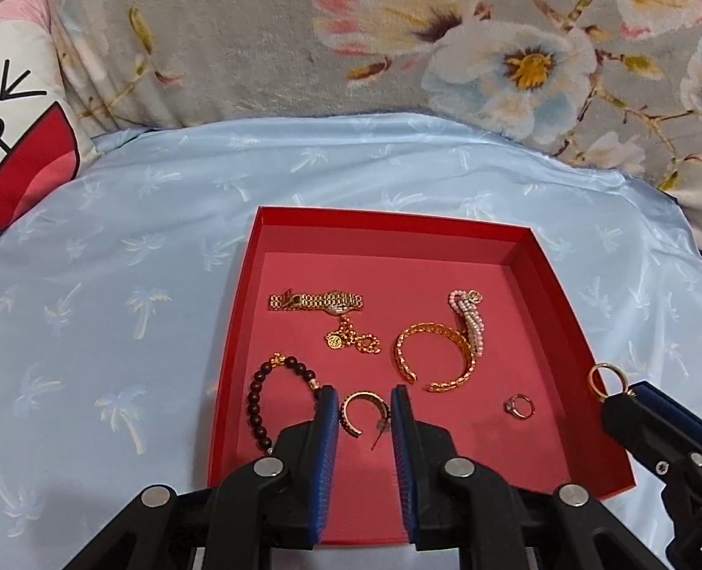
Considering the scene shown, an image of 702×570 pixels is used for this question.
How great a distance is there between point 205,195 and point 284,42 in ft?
0.672

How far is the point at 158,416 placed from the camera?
21.4 cm

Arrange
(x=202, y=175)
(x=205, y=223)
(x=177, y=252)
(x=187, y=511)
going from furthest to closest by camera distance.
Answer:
(x=202, y=175) → (x=205, y=223) → (x=177, y=252) → (x=187, y=511)

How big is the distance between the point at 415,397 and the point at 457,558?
0.113 m

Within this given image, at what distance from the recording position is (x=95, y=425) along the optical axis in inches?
7.83

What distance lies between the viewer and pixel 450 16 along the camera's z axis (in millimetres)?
330

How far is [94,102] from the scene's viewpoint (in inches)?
16.16

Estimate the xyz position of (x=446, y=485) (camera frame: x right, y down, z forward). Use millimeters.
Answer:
(21, 44, 72)

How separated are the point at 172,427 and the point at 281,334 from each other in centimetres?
10.4

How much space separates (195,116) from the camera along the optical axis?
0.446 m

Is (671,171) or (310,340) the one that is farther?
(671,171)

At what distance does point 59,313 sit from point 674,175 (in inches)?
33.25

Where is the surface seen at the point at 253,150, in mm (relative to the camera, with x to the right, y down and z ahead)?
(-116, -160, 415)

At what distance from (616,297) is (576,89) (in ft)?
0.907

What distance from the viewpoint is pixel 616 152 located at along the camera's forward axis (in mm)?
445

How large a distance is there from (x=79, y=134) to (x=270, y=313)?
39.0cm

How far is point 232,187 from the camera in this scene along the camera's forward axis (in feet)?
1.216

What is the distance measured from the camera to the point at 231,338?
211 mm

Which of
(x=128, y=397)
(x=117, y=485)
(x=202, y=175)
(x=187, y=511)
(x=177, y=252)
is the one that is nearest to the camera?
(x=187, y=511)

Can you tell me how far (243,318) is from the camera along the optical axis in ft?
0.796

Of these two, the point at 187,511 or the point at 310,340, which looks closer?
the point at 187,511

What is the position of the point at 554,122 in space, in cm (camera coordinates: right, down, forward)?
(28.1, -23.0, 43.4)

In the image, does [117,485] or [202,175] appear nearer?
[117,485]
